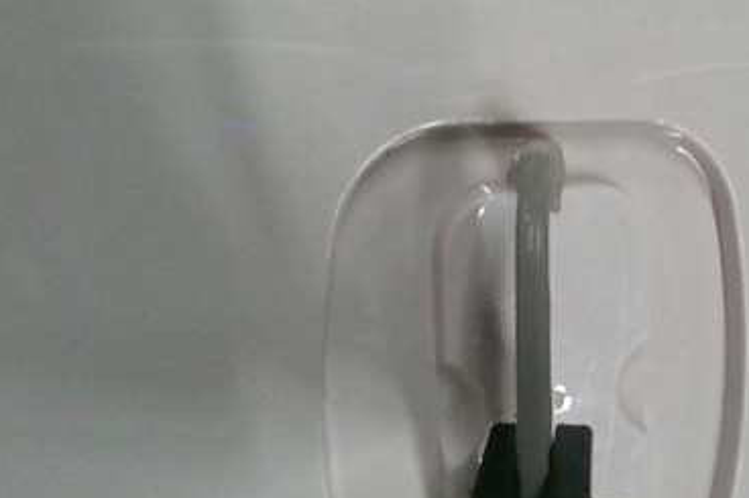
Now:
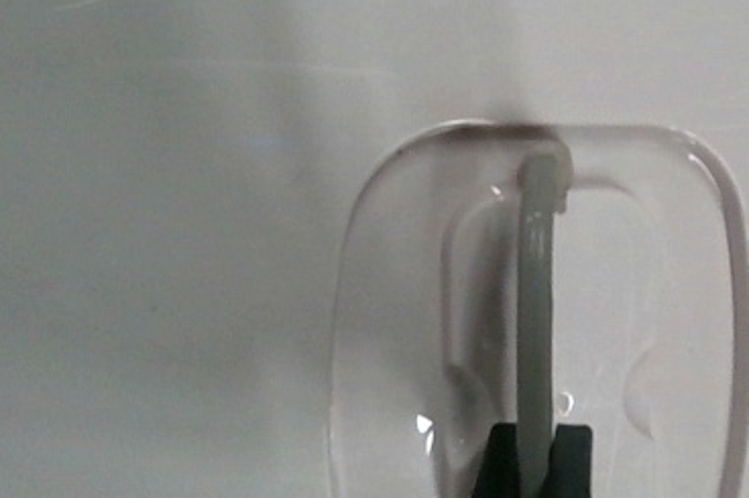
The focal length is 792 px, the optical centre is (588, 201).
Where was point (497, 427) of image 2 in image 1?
on the gripper
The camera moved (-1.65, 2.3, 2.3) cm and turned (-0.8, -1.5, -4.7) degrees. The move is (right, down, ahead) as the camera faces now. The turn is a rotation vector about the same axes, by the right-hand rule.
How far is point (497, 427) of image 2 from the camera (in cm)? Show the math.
Match in image 1: it moves with the camera, so can't triangulate
Depth by eye ≈ 16.1 cm
